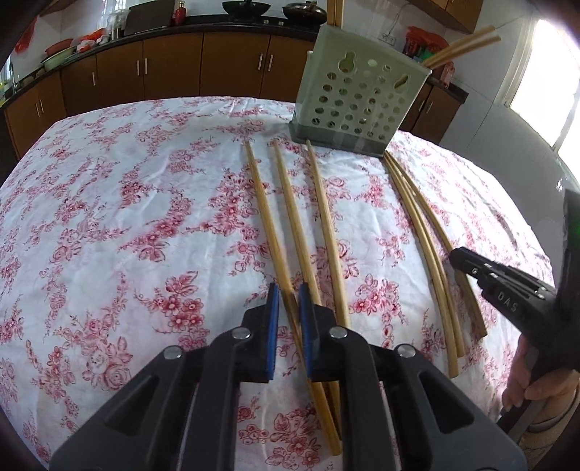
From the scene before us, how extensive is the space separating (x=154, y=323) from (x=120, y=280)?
3.7 centimetres

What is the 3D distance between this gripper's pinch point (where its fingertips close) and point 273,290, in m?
0.023

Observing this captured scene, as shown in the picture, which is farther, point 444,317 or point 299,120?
point 299,120

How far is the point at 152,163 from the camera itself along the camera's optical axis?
17.3 cm

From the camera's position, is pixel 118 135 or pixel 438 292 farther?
pixel 118 135

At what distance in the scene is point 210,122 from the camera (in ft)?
0.770

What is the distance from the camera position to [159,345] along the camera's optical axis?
94mm

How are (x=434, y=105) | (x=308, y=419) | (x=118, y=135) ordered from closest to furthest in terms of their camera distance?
(x=308, y=419) → (x=118, y=135) → (x=434, y=105)

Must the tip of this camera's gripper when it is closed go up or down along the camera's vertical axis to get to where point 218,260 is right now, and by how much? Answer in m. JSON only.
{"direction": "up", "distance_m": 0.020}

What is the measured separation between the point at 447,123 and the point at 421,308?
1946mm

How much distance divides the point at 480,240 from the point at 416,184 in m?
0.122

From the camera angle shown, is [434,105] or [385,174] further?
[434,105]

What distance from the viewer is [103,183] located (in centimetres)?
14.8

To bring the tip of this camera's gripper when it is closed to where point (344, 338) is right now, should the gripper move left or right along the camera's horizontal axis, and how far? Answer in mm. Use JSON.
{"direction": "right", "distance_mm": 21}

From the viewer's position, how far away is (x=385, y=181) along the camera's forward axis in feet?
0.759

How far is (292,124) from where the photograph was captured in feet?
0.816

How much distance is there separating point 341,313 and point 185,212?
12.6 centimetres

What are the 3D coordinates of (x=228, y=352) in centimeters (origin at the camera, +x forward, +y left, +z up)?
(6.6, 2.0, -3.9)

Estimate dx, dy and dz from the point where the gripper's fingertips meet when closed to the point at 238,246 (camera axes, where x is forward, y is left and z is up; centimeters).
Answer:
(1.1, 3.2, 2.8)

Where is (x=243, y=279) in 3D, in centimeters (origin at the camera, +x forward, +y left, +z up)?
(12.9, 2.7, -2.5)

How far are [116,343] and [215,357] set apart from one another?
0.255ft

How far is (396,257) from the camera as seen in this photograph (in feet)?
0.542

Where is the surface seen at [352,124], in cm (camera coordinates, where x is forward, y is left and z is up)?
(22.4, -7.2, 12.8)

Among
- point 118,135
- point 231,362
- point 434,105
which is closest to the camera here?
point 231,362

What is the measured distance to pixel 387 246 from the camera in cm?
17.0

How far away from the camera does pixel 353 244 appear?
16.4 cm

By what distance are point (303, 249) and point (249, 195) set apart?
0.205ft
